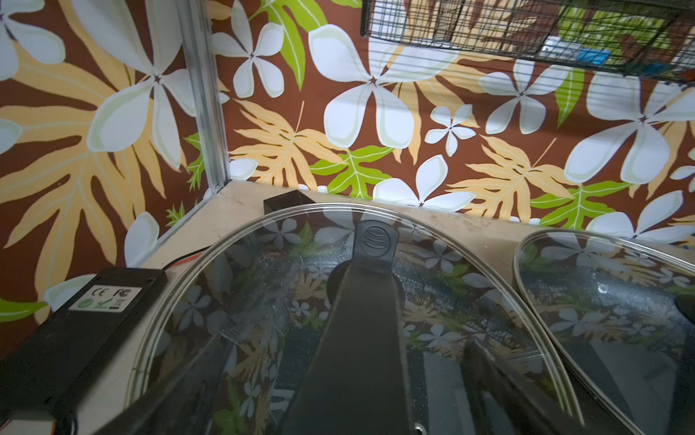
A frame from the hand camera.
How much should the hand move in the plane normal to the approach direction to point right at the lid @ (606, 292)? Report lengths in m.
Right by 0.360m / down by 0.153m.
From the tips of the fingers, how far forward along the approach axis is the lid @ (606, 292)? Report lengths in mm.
189mm.
